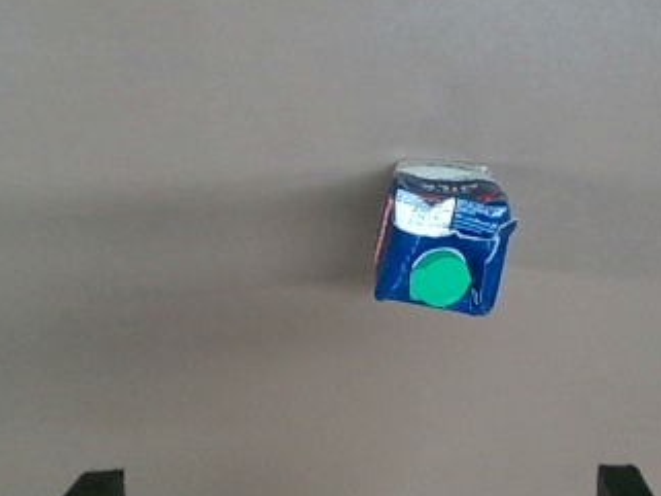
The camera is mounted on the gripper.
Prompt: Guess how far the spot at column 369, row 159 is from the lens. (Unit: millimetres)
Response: 628

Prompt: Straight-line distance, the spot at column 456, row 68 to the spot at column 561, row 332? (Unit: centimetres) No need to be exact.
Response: 23

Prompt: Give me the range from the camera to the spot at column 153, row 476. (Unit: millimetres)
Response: 707

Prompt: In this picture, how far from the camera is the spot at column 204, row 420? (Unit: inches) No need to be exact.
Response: 27

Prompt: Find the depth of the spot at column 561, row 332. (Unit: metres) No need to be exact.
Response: 0.65

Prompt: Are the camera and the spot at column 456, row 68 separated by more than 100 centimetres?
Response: No

